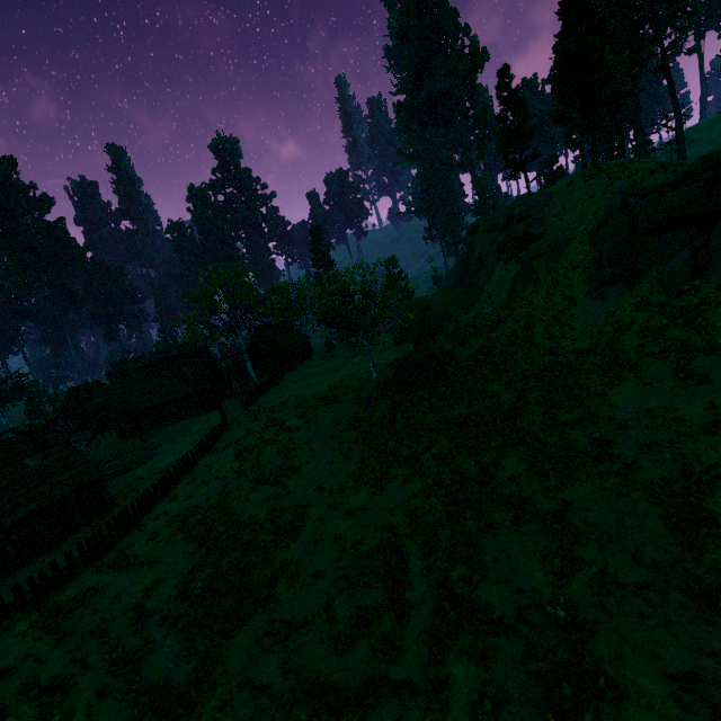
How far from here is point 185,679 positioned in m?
11.6

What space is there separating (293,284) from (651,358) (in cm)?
5641

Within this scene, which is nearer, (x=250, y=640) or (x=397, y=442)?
(x=250, y=640)

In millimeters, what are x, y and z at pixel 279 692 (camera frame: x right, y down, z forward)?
(-2302, 9484, 10305)

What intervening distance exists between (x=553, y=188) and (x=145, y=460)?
49630mm

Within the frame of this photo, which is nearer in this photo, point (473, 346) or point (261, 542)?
point (261, 542)

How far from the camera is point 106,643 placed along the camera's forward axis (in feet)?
42.2

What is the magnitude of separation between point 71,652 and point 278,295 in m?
34.1

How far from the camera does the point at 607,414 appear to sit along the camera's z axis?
1529 cm

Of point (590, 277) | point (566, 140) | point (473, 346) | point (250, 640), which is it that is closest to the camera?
point (250, 640)

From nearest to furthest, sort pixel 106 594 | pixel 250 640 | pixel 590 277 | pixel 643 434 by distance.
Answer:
pixel 250 640 < pixel 643 434 < pixel 106 594 < pixel 590 277

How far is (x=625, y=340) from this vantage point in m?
18.9

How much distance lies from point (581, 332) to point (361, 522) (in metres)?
16.5

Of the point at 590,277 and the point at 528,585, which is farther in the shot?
the point at 590,277

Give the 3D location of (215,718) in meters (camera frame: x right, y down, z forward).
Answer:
(-4.08, 10.08, 10.16)

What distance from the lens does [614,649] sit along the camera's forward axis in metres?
8.50

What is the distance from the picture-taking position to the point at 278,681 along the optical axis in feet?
34.9

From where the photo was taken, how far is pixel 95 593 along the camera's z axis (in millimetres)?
15672

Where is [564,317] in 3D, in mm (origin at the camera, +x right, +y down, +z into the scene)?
(13471, -2857, 23750)

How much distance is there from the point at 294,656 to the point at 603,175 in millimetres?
35385

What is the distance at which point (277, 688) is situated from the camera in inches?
410

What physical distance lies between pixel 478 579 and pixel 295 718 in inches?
245

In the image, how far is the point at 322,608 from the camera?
1270cm
